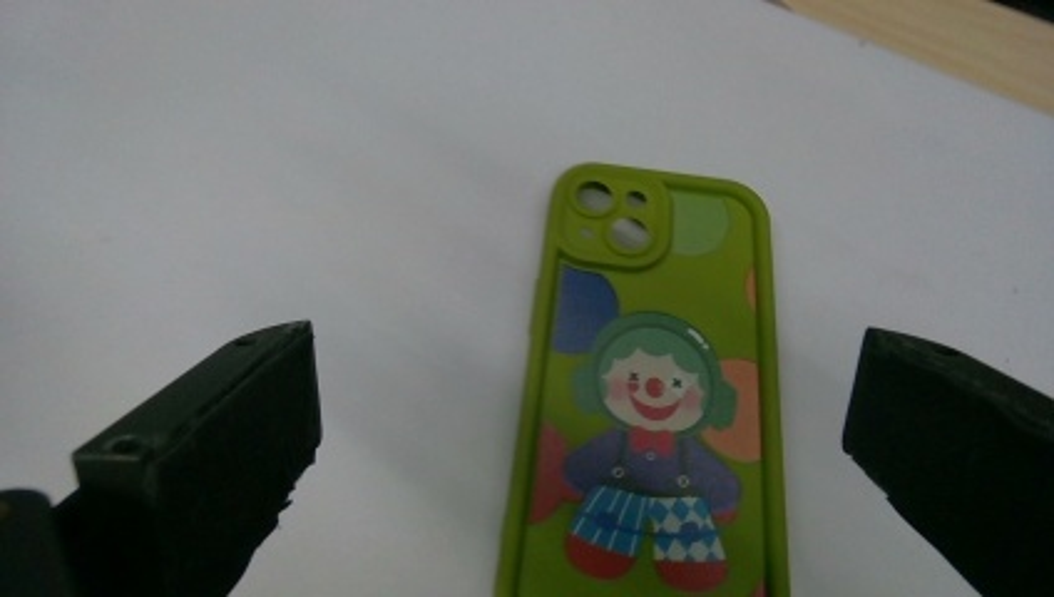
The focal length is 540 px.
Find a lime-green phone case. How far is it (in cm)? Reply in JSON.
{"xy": [645, 513], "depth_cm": 15.1}
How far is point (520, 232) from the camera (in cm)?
19.1
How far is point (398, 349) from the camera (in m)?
0.173
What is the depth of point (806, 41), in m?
0.232
